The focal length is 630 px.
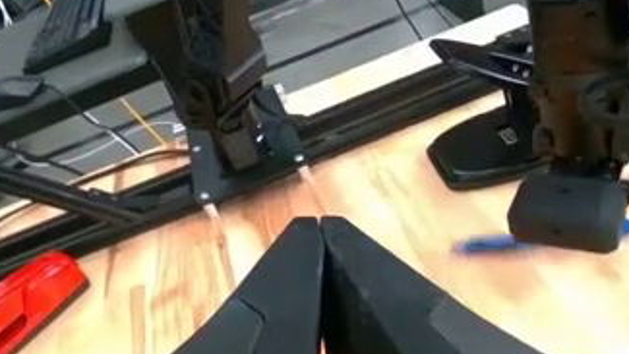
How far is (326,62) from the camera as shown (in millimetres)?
2829

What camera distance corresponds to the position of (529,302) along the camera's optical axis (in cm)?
45.6

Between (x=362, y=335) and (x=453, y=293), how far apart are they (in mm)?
422

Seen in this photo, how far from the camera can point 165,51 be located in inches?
36.85

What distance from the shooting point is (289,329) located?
0.066 m

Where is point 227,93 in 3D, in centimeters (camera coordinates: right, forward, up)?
(-8.5, 60.1, 8.1)

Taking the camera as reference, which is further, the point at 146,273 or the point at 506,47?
the point at 506,47

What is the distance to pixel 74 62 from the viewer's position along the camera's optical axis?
3.275ft

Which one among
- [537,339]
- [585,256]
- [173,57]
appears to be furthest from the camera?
[173,57]

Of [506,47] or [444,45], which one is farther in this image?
[506,47]

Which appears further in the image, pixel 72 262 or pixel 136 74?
pixel 136 74

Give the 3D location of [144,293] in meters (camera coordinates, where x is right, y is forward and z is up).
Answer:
(-0.159, 0.580, -0.107)

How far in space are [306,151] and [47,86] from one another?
0.502 meters

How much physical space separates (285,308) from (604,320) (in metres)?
0.413

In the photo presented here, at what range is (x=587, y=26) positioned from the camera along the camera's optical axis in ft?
1.210

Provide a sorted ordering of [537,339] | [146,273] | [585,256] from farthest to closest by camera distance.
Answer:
1. [146,273]
2. [585,256]
3. [537,339]

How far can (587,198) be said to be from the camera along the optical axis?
40.2 centimetres

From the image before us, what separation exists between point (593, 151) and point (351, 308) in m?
0.371

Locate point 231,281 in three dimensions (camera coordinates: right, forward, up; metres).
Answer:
(-0.075, 0.560, -0.092)

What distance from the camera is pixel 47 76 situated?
987 mm

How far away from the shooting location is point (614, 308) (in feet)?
1.421

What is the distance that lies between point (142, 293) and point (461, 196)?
11.95 inches

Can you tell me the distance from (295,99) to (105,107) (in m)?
0.348
